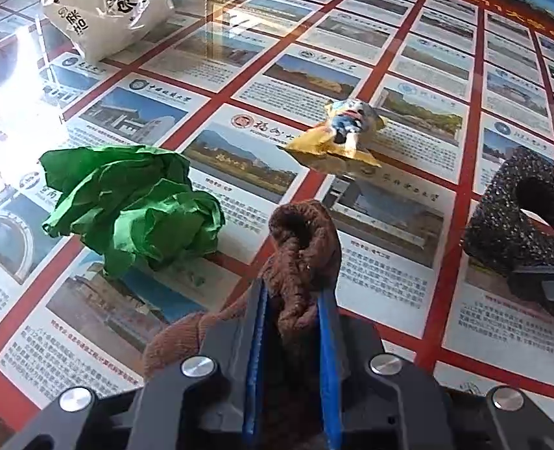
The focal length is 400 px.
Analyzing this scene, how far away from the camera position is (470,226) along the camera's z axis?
0.508 feet

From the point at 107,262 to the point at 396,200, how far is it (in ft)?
0.480

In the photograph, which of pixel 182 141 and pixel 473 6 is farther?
pixel 473 6

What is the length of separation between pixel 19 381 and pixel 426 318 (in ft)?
0.580

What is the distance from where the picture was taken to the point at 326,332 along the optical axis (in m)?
0.088

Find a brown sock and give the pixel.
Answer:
(305, 239)

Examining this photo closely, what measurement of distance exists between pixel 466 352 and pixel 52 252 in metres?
0.195

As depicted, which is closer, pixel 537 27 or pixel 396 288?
pixel 396 288

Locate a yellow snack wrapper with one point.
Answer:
[341,135]

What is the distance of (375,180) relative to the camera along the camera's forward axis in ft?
0.704

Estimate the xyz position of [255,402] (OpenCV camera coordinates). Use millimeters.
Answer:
(-4, 34, 70)

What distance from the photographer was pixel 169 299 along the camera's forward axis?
163 millimetres

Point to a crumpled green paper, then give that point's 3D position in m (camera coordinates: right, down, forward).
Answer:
(133,207), at (-0.059, -0.007, 0.158)

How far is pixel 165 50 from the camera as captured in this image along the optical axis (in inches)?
11.25

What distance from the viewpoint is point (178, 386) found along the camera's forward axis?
70mm

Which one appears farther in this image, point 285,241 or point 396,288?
point 396,288

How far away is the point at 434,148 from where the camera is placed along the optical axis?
238mm

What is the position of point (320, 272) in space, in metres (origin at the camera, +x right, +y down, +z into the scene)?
(0.013, 0.014, 0.114)

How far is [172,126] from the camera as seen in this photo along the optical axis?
0.229m

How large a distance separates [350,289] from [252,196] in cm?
6.8
